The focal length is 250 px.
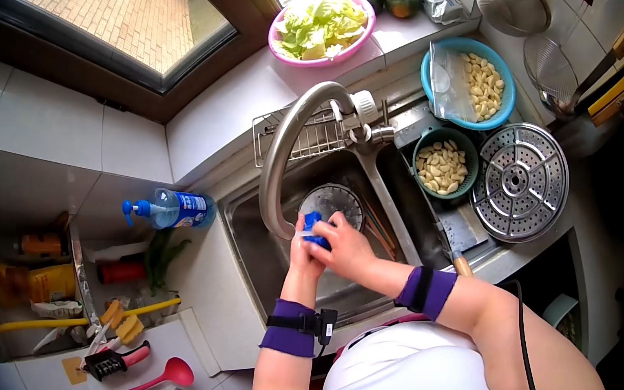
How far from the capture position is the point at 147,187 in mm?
746

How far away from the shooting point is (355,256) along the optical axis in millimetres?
403

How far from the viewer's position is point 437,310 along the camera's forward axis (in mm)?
310

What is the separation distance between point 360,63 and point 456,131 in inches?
10.86

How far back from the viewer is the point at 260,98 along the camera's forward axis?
547 mm

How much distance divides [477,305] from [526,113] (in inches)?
18.10

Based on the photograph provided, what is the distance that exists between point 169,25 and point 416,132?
1.795 metres

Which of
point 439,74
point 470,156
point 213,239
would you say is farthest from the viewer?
point 213,239

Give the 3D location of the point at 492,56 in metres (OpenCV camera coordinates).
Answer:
(0.415, -0.320, 0.403)

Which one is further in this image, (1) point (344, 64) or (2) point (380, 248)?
(2) point (380, 248)

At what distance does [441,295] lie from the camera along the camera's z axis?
0.309m

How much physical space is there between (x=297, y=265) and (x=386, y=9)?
582 mm

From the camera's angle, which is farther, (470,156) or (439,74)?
(470,156)

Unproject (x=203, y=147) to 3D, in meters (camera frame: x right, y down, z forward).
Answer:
(-0.272, -0.117, 0.583)

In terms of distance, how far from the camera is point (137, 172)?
0.553 metres

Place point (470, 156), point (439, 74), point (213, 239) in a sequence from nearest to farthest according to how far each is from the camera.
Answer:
1. point (439, 74)
2. point (470, 156)
3. point (213, 239)

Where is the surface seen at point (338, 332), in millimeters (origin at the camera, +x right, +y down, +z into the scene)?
(60, 324, 525)

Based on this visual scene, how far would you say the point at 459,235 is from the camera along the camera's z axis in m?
0.497

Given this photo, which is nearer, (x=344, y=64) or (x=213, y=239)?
(x=344, y=64)

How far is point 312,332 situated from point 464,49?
2.259ft

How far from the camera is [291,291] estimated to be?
0.433 meters

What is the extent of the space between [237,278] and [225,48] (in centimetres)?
58.9

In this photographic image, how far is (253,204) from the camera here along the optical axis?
0.759 meters
